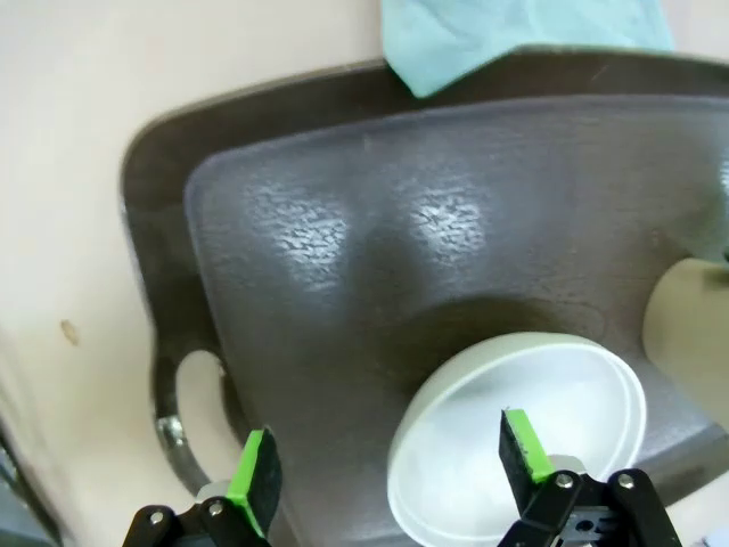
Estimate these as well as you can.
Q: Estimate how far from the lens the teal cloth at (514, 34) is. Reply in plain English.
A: I'd say 5.4 inches.
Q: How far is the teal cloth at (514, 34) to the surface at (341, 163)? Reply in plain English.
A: Roughly 3.5 inches in a straight line.
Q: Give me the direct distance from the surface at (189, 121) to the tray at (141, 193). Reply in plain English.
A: Somewhere around 1.4 inches.
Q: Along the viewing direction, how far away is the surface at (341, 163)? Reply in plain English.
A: It's roughly 6.5 inches from the lens.
